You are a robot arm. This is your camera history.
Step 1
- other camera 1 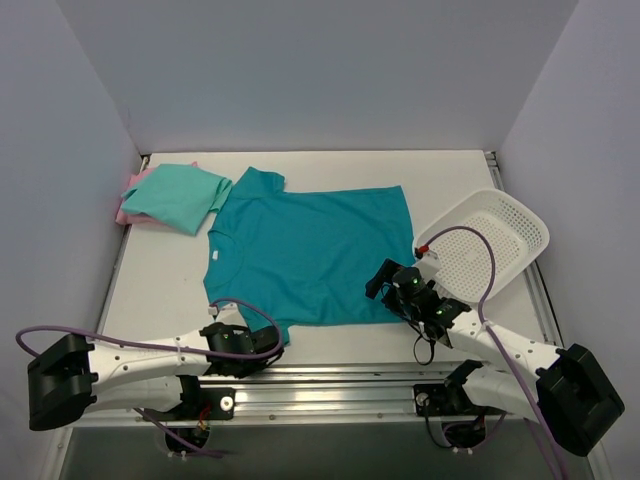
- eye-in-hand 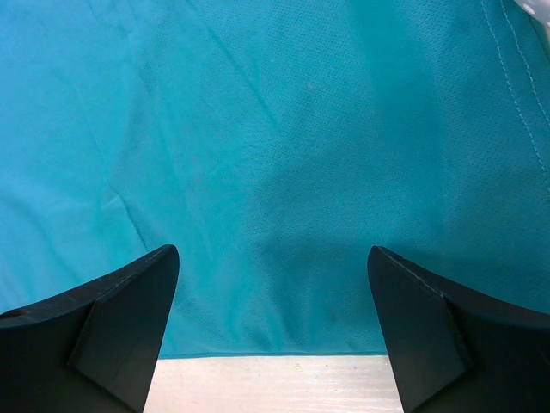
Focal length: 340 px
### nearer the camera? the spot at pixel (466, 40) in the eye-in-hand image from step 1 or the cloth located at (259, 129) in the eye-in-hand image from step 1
spot at pixel (466, 40) in the eye-in-hand image from step 1

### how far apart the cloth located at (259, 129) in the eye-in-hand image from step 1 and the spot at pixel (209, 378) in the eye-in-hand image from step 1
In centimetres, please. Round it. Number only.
17

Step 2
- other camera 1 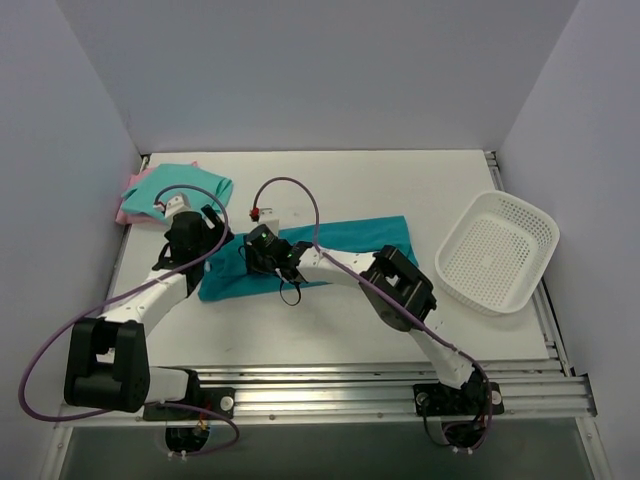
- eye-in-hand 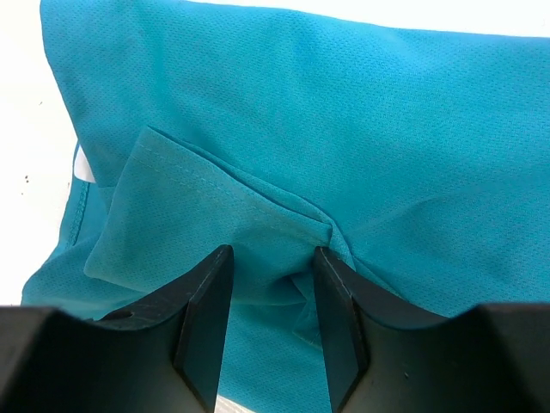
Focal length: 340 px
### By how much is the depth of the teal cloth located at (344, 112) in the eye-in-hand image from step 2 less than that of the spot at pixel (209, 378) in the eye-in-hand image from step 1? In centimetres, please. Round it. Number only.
10

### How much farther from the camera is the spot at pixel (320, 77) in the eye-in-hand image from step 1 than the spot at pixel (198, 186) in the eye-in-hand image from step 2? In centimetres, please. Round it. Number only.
3

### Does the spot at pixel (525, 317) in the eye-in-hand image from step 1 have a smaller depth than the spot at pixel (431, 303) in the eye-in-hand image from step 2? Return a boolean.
true

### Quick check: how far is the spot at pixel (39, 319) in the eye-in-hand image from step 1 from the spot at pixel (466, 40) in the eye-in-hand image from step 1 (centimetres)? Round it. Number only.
18

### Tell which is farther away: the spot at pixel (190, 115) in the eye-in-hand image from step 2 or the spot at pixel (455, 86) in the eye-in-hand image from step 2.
spot at pixel (190, 115) in the eye-in-hand image from step 2

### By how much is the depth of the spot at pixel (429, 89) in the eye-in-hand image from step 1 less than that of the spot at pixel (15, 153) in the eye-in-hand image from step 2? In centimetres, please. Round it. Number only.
8

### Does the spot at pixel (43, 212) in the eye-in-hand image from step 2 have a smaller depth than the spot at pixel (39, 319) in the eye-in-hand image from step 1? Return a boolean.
false

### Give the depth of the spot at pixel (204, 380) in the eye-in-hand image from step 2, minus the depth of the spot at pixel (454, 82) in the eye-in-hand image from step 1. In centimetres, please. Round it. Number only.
-5

